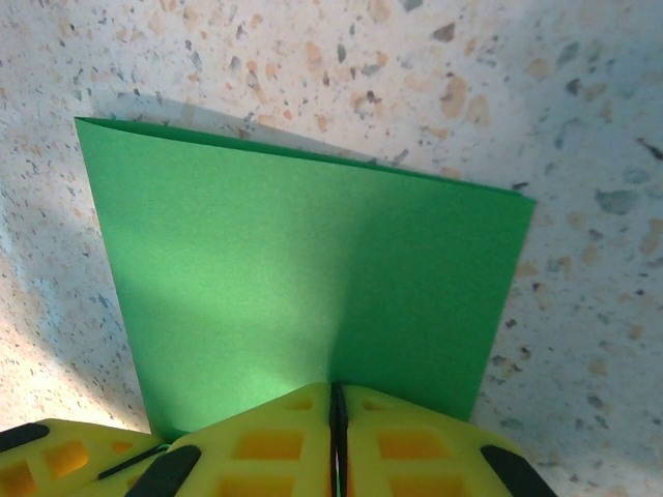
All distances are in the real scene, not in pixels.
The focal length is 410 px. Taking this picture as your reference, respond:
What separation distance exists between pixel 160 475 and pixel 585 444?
68 mm

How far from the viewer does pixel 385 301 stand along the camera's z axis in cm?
7.6

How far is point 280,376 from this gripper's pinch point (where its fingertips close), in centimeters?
1.6

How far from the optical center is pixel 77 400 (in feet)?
0.569

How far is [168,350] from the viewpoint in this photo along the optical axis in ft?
0.383

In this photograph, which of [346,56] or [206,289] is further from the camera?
[206,289]

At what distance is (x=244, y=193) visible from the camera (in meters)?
0.082

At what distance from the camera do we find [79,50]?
0.093 meters

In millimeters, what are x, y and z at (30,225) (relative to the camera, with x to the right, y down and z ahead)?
(-103, -9, 136)

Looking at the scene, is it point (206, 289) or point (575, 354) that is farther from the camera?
point (206, 289)

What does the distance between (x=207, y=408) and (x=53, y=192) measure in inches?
3.15

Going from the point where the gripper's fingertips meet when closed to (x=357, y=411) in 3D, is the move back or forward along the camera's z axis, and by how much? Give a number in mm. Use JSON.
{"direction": "back", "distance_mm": 19}

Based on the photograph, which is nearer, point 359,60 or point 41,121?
point 359,60

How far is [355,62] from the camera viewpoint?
6.3 centimetres

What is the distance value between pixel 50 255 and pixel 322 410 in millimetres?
117

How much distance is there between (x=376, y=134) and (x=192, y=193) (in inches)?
1.76

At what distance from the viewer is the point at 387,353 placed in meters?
0.080

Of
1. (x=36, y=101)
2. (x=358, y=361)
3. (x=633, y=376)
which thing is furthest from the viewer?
(x=36, y=101)

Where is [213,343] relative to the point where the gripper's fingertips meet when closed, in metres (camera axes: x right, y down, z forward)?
(-0.032, -0.011, 0.012)

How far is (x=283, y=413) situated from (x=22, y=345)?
17.1cm

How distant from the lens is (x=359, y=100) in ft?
0.215

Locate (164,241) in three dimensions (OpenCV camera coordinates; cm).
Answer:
(-4.1, -0.3, 9.9)

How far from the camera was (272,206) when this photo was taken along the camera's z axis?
0.261ft

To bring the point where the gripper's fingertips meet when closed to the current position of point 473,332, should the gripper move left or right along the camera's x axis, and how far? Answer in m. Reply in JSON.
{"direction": "right", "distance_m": 0.023}

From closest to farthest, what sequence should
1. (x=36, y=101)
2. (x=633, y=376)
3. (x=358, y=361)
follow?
(x=633, y=376), (x=358, y=361), (x=36, y=101)

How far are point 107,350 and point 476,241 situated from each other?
134 millimetres

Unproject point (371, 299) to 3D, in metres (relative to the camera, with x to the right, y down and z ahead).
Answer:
(0.007, 0.009, 0.077)
